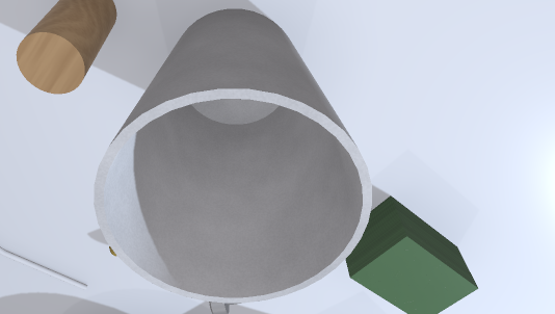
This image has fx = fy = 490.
> Which one is deeper in the image, the cup seen at (x=233, y=169) or the cylinder seen at (x=67, y=40)? Use a full sentence.
Given the cylinder seen at (x=67, y=40) and the cup seen at (x=233, y=169), the farther one from the lens is the cup.
> Find the depth of the block seen at (x=408, y=262). Roughly is fine. Use a full sentence.
The distance between the lens and the block seen at (x=408, y=262) is 28 cm.
> What's the distance to the surface at (x=45, y=299) from the camera position? Roughly is fine. Use a full sentence.
In this image, the depth of the surface at (x=45, y=299) is roughly 33 cm.
